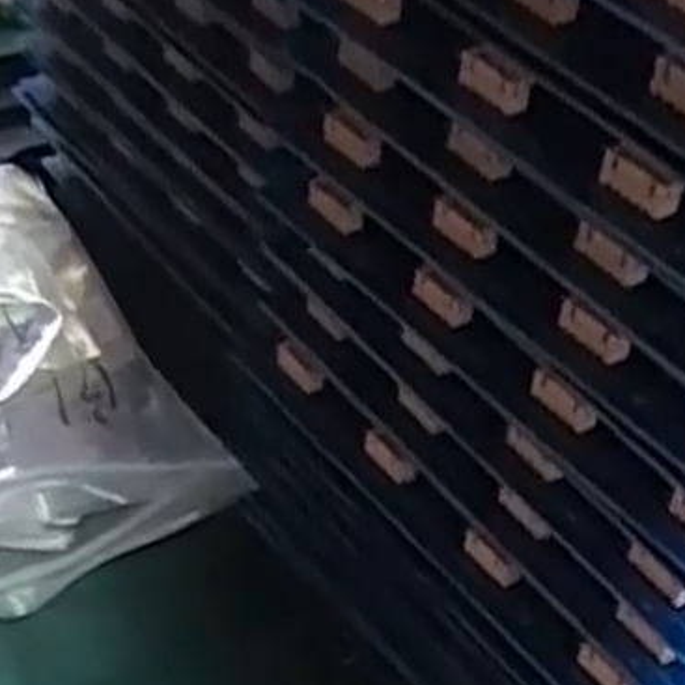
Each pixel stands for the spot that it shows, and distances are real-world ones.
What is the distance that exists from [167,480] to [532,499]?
0.150m

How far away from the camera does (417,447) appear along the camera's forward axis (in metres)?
0.365

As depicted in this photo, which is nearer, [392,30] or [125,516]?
[392,30]

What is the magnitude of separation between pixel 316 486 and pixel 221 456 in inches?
2.05

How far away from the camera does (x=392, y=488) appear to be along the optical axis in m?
0.382

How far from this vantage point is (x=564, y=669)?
0.332m

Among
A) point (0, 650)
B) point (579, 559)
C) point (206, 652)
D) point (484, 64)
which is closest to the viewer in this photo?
point (484, 64)

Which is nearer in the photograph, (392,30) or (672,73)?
(672,73)

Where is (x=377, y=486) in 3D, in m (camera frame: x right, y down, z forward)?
(0.010, 0.039, 0.391)

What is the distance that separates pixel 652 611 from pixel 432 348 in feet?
0.271

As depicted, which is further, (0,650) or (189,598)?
(189,598)

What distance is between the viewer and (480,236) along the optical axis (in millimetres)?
320

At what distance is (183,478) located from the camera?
1.471ft

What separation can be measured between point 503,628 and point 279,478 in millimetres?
108

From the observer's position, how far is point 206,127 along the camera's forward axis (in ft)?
1.524

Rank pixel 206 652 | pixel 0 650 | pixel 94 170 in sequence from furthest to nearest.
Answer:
pixel 94 170 → pixel 206 652 → pixel 0 650

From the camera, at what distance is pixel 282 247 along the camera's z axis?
0.393m

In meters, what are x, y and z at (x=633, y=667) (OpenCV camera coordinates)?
(0.065, 0.073, 0.319)

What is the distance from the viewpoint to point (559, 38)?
0.284m

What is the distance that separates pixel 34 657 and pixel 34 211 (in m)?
0.201

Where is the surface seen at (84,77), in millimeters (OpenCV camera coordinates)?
(-96, -98, 541)

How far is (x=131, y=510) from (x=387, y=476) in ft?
0.317

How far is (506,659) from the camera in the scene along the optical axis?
13.95 inches
